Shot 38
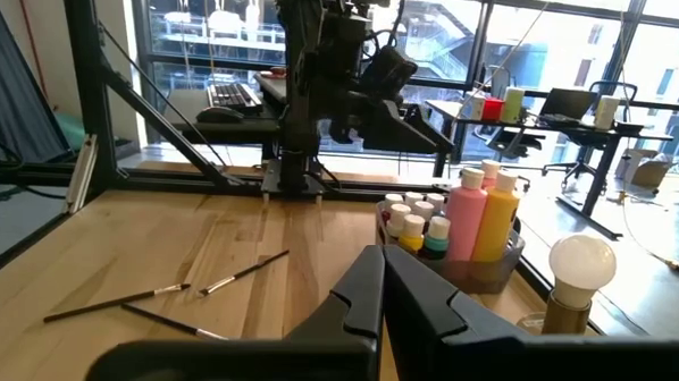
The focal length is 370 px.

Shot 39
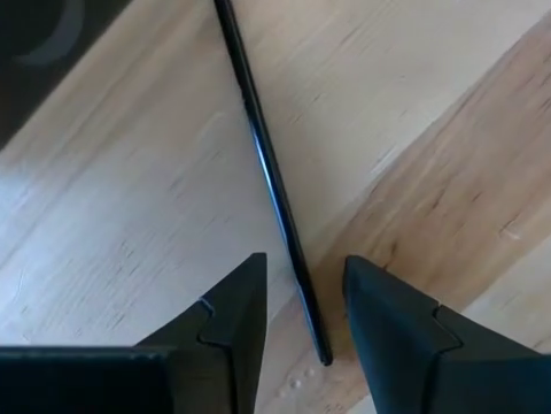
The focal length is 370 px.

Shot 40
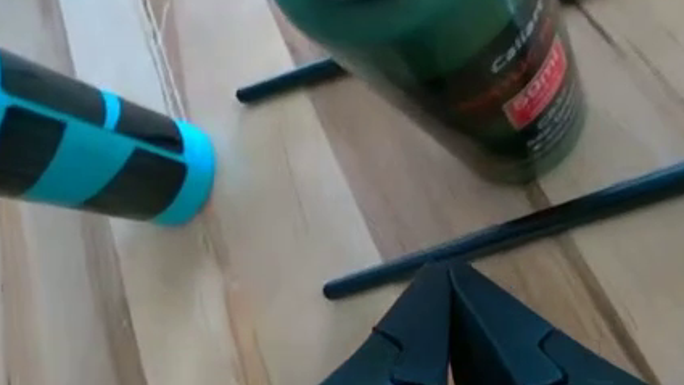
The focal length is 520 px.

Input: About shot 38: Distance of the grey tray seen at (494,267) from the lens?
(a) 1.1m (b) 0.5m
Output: (b)
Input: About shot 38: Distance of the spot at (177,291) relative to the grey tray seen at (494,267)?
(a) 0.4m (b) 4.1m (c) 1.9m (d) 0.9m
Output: (a)
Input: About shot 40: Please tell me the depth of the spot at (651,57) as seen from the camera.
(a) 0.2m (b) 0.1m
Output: (b)
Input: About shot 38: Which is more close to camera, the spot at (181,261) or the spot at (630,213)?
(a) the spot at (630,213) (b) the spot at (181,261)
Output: (b)
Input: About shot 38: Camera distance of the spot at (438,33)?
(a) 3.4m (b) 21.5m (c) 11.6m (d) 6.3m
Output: (a)
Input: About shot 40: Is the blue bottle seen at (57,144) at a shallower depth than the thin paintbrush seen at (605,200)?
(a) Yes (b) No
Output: (b)
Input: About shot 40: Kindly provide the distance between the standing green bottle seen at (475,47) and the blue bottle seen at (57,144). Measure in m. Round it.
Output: 0.1m.
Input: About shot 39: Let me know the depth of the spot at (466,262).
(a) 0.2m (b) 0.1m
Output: (b)
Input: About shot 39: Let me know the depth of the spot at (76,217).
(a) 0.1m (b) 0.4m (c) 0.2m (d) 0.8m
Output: (a)
